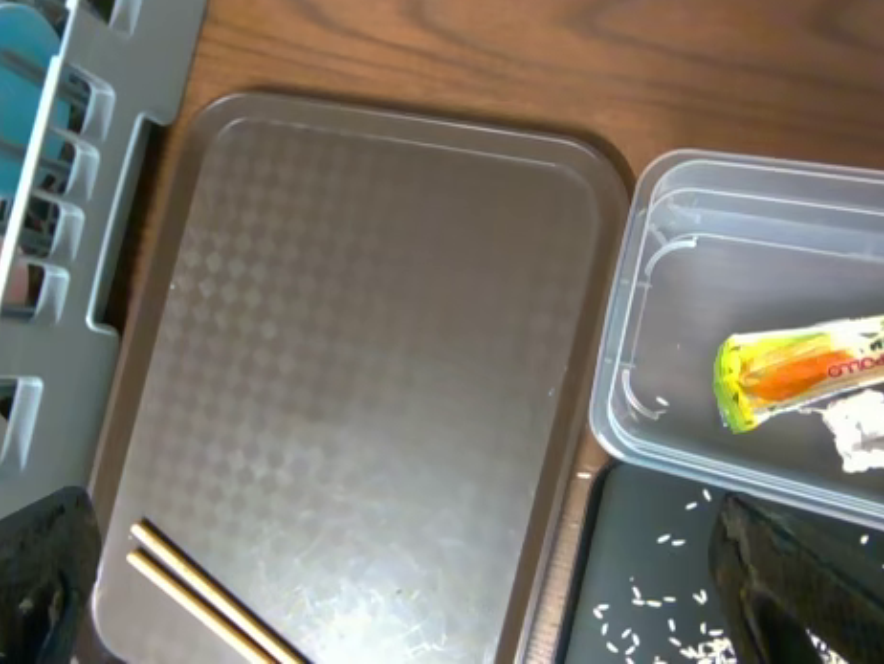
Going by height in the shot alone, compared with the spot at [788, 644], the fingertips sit higher.
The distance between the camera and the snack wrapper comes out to 12.0 inches.
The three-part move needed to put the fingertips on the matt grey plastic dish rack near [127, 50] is 6.9 inches left, 2.5 inches up and 14.1 inches forward.
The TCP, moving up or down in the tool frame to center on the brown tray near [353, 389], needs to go 5.3 inches down.
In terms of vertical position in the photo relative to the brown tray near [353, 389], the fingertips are further down.
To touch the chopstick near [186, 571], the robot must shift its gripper 5.5 inches left, 9.9 inches down and 9.1 inches forward.
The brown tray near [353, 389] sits 11.8 inches from the gripper's fingertips.
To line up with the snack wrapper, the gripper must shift right.
